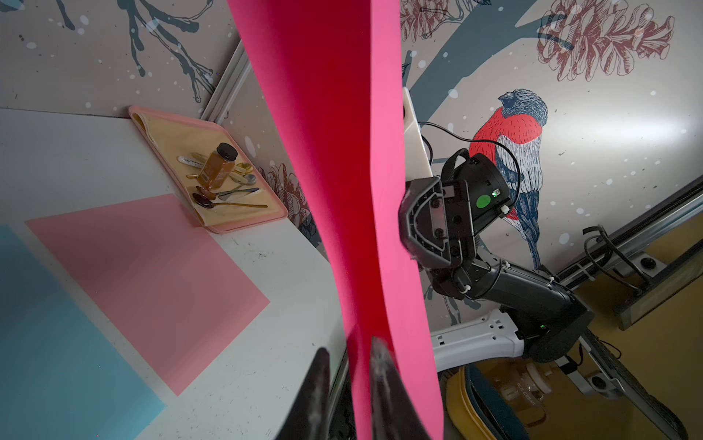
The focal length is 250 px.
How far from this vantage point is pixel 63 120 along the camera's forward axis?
17.98 inches

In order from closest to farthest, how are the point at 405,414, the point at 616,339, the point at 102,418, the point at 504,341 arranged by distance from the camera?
the point at 405,414
the point at 102,418
the point at 504,341
the point at 616,339

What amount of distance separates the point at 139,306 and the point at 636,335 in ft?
3.591

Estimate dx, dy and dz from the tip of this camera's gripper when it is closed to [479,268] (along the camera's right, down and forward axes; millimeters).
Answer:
(156, 10, 202)

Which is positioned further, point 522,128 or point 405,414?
point 522,128

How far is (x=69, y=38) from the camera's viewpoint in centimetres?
44.2

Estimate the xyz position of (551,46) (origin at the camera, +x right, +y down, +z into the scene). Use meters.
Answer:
(0.441, -0.346, 0.540)

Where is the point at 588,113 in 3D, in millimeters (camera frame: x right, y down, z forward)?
(534, -212, 550)

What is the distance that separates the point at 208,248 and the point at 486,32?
75.1 centimetres

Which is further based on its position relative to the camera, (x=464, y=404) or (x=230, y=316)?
(x=464, y=404)

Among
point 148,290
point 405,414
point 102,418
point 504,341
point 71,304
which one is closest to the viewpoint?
point 405,414

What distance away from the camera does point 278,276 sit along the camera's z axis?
574 mm

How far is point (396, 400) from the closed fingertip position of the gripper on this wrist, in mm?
30

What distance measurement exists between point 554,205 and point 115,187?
945 millimetres

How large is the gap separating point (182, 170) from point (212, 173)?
71 millimetres

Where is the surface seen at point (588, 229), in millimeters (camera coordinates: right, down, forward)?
(474, 27, 490)

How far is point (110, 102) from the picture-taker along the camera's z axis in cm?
55.6

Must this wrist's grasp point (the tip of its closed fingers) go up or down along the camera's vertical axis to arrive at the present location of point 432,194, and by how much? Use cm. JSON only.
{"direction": "up", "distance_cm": 6.4}

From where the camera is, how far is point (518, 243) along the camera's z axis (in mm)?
655

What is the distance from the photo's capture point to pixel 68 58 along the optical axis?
456 millimetres

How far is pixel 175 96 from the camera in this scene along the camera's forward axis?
0.682m

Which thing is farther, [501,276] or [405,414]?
[501,276]

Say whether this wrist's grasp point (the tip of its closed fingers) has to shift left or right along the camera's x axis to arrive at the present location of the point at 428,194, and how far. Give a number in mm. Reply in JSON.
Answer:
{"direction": "right", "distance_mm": 56}

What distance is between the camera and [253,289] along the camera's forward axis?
50.3 cm

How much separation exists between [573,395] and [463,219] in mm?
879

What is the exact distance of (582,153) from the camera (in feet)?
1.873

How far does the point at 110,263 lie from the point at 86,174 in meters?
0.176
